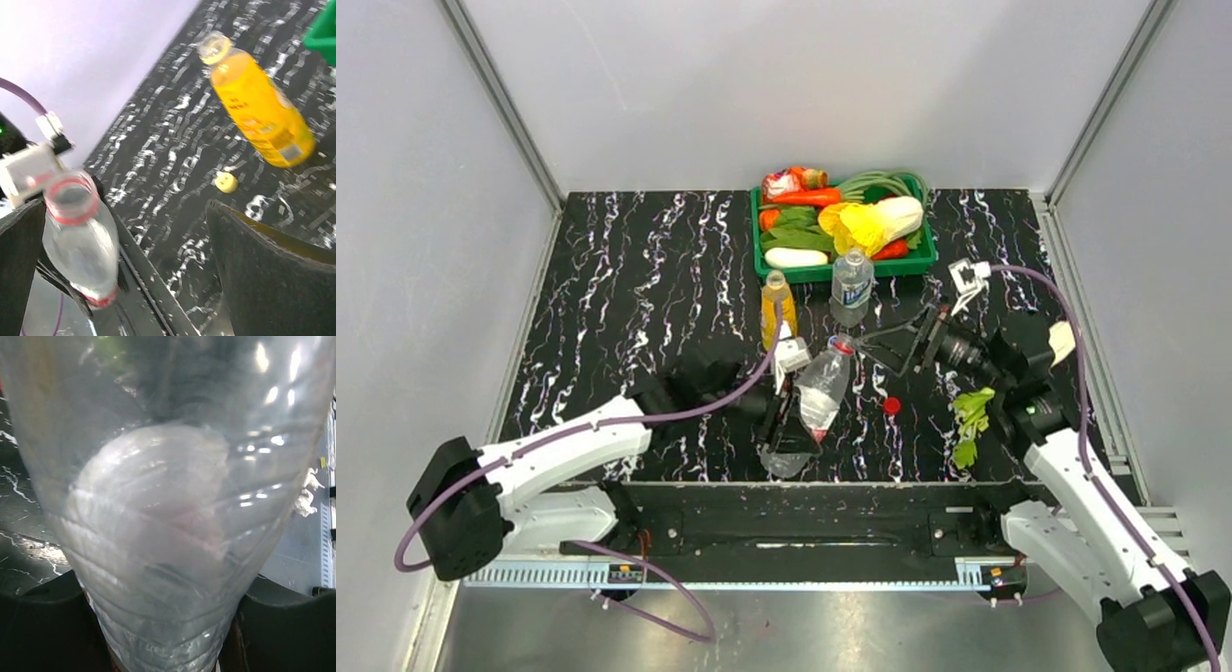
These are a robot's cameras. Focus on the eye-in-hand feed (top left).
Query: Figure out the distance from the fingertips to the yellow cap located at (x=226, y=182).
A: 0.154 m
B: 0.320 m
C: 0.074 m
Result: B
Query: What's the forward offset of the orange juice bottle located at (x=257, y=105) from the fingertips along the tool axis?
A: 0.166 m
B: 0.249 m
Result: A
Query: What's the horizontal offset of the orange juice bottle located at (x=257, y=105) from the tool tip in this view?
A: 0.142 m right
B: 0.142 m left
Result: A
